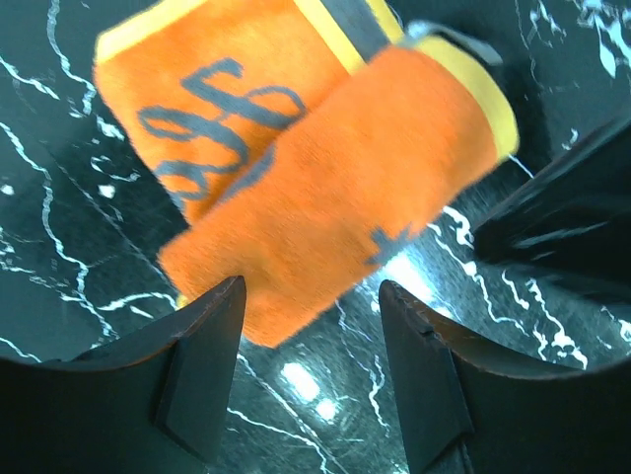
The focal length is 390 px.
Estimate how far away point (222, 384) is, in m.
0.12
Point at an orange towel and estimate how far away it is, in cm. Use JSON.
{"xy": [349, 185], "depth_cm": 15.3}
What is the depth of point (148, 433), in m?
0.07
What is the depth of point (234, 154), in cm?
17.9
